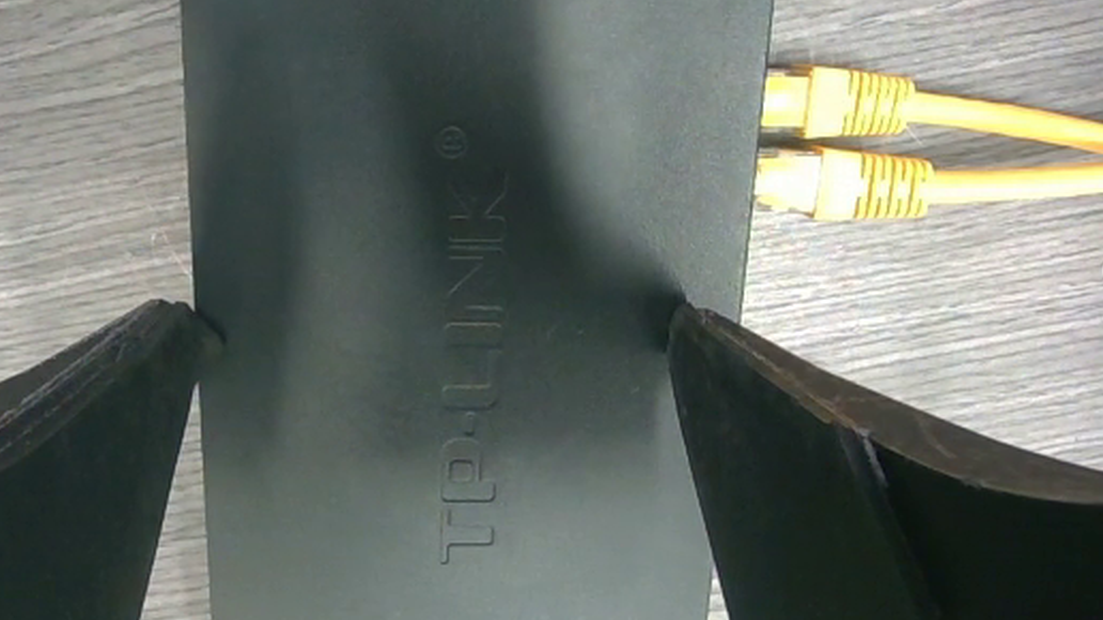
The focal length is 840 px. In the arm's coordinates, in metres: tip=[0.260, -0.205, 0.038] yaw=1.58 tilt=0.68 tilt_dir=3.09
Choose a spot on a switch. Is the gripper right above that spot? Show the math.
Switch: at (471, 266)
Going straight down, the gripper lands at: (431, 327)
Offset right in the picture ≈ 0.007 m
Offset up in the picture ≈ 0.011 m
Picture right, in the arm's axes = (cos(yaw), sin(yaw)) = (cos(1.58), sin(1.58)) = (-0.009, 1.000)
Picture up, in the arm's axes = (-sin(yaw), cos(yaw)) = (-1.000, -0.009)
Move = offset right · picture right + offset up · picture up = 0.007 · (-0.009, 1.000) + 0.011 · (-1.000, -0.009) = (-0.011, 0.007) m
Goal = tip + move = (0.260, -0.205) + (-0.011, 0.007) = (0.249, -0.198) m
Length of the move = √((-0.011)² + 0.007²) = 0.013 m
Lined up (within 0.02 m)? 0.013 < 0.02, so yes
